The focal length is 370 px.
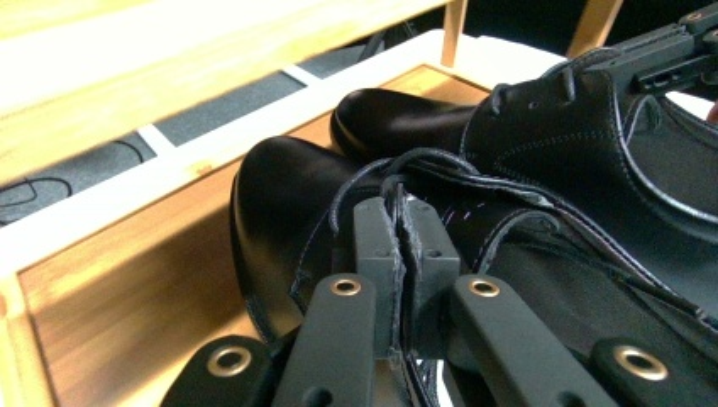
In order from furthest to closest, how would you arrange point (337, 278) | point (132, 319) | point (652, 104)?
point (132, 319)
point (652, 104)
point (337, 278)

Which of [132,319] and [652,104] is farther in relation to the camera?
[132,319]

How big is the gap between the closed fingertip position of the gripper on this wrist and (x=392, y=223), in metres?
0.02

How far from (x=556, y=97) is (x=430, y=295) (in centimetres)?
12.5

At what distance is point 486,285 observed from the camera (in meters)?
0.07

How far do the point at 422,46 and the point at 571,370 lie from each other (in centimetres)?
48.3

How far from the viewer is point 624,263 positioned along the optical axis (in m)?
0.10

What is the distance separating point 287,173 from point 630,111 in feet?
0.53

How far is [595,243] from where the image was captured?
0.11 metres

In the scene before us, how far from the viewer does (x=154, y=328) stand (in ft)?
0.73

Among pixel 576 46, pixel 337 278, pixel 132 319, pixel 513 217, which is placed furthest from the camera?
pixel 576 46

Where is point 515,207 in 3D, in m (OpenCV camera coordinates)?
(0.051, 0.001, 0.120)

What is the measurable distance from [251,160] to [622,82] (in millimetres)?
192

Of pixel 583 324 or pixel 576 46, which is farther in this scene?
pixel 576 46

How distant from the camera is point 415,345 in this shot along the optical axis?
79 millimetres

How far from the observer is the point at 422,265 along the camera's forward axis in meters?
0.08

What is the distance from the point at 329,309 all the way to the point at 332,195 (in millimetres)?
101

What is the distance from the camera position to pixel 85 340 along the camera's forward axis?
22.0 centimetres

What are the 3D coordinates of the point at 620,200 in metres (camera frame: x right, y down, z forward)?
(0.098, -0.001, 0.137)

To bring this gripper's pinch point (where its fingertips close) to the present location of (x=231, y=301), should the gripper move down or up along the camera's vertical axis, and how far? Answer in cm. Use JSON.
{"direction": "down", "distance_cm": 5.5}

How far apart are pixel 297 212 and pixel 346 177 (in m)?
0.03

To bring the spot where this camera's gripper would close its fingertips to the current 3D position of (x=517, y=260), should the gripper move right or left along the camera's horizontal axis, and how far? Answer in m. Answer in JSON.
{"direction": "right", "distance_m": 0.039}

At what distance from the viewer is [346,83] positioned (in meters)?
0.42

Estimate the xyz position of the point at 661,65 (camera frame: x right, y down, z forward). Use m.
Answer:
(0.130, -0.060, 0.157)

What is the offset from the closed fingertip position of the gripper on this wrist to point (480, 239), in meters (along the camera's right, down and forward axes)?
(0.025, 0.003, -0.008)

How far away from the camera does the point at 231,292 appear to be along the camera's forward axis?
0.24 m

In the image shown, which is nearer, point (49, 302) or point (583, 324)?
point (583, 324)
